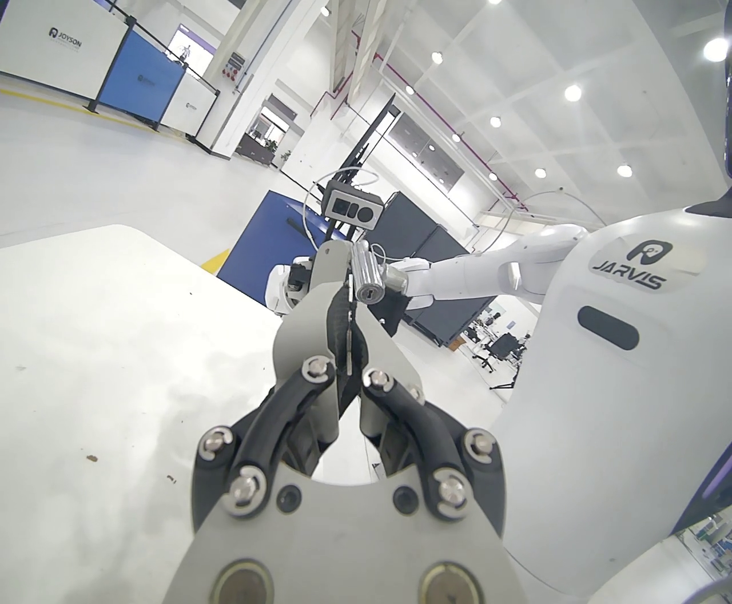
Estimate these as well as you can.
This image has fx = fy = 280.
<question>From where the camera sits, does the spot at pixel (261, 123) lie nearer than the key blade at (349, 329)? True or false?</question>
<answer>false</answer>
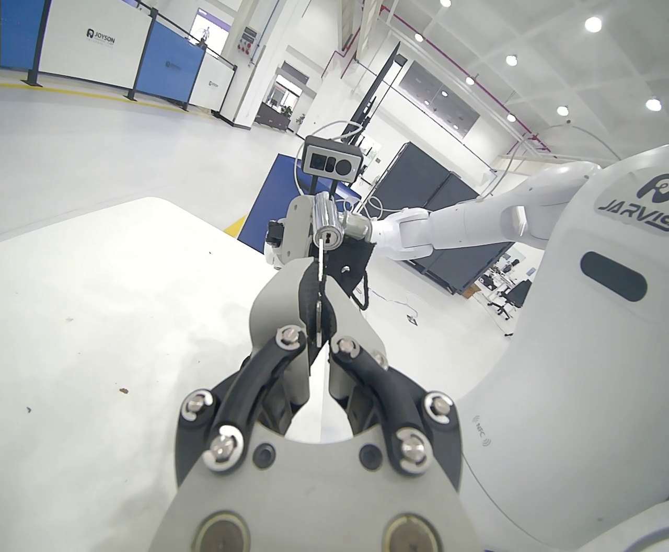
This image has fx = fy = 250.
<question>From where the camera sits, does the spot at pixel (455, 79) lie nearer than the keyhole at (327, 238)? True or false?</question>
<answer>false</answer>
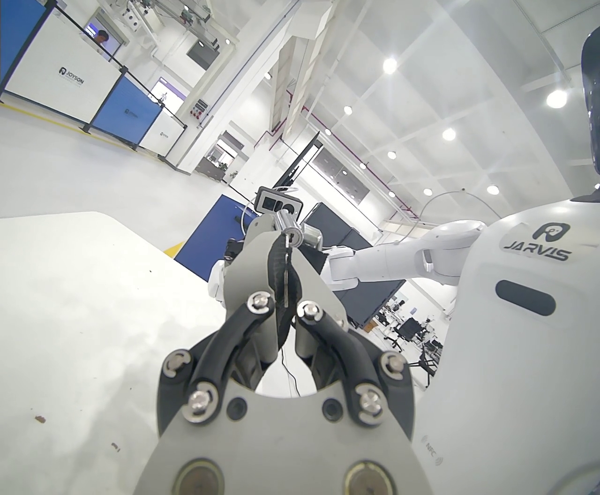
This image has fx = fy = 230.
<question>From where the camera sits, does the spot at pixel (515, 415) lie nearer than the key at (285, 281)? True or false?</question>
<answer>false</answer>
